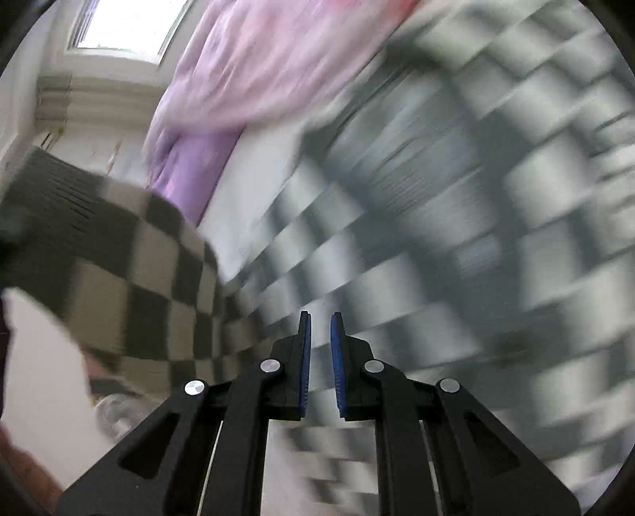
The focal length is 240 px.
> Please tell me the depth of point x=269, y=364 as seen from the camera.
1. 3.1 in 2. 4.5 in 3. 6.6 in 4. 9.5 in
1
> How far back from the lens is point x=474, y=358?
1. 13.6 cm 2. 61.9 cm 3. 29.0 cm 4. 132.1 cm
1
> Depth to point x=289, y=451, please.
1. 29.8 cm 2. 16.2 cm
1
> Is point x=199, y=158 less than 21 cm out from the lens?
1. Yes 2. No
2
